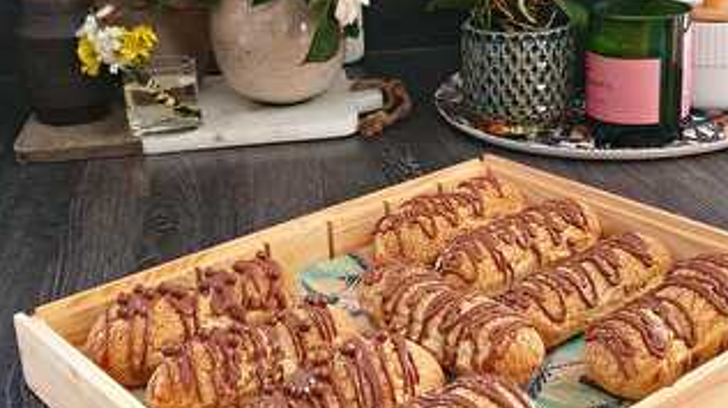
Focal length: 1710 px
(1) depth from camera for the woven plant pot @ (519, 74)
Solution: It's roughly 1.45 m from the lens.
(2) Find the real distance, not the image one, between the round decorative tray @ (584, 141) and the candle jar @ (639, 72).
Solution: 0.08 m
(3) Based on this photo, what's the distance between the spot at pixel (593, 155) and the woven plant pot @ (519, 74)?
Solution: Around 0.10 m, point to point.
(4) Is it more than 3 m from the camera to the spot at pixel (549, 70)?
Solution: No.
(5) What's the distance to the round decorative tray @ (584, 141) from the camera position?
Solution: It's roughly 1.43 m from the lens.
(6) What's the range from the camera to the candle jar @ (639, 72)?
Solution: Roughly 1.40 m.
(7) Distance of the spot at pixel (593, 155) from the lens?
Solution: Looks like 1.40 m.
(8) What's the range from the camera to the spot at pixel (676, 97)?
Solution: The spot at pixel (676, 97) sits about 1.41 m away.
